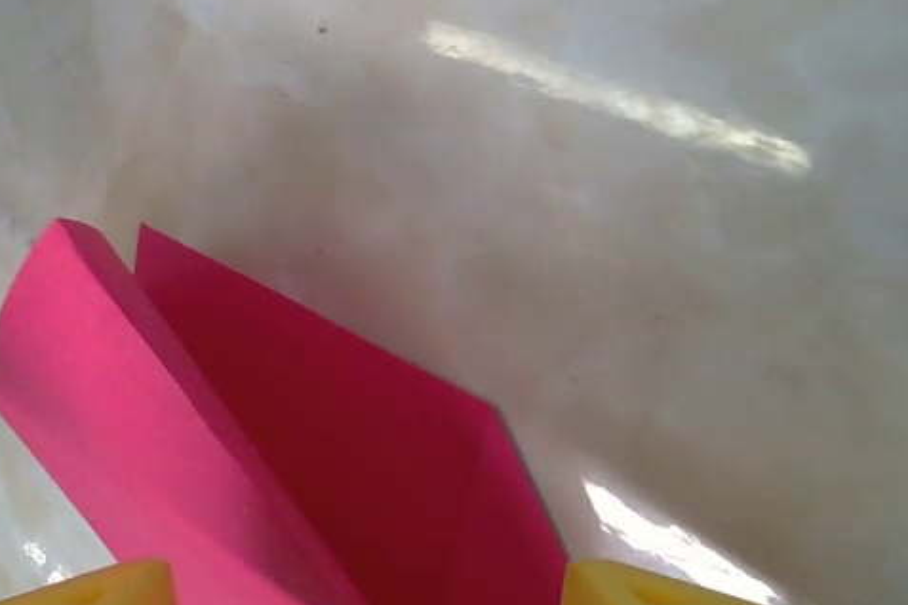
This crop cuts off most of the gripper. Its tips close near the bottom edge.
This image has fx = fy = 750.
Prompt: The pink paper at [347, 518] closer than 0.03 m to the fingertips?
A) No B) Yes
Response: A) No

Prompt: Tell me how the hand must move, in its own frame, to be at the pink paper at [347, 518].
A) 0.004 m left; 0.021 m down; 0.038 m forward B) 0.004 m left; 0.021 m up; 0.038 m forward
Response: A) 0.004 m left; 0.021 m down; 0.038 m forward

